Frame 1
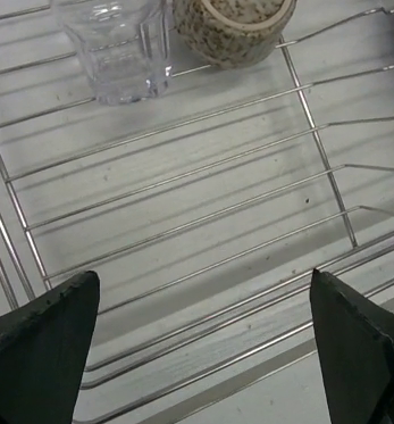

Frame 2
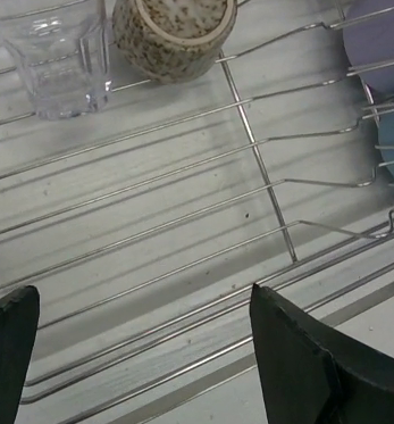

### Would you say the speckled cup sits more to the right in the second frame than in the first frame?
no

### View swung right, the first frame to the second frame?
yes

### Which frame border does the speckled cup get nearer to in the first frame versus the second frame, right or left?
right

